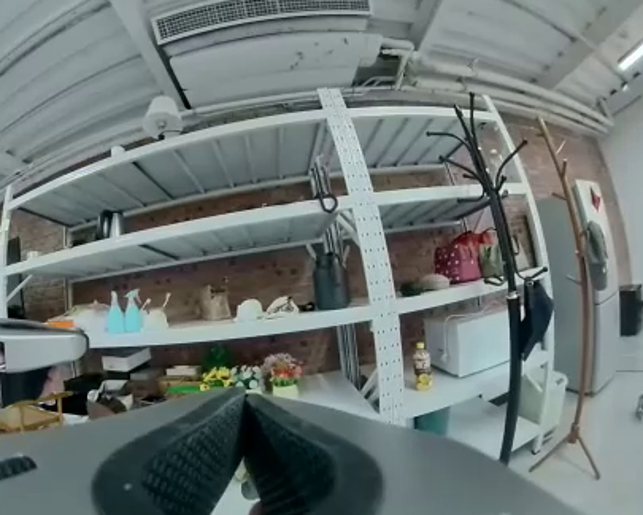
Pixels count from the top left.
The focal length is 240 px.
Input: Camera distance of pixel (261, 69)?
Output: 1.32 m.
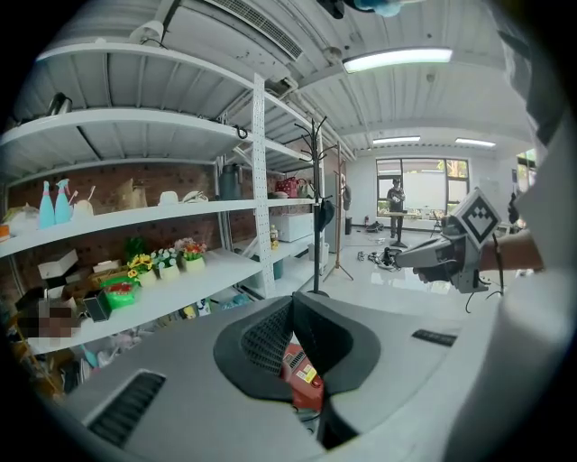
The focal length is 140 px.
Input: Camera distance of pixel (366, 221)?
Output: 4.44 m.
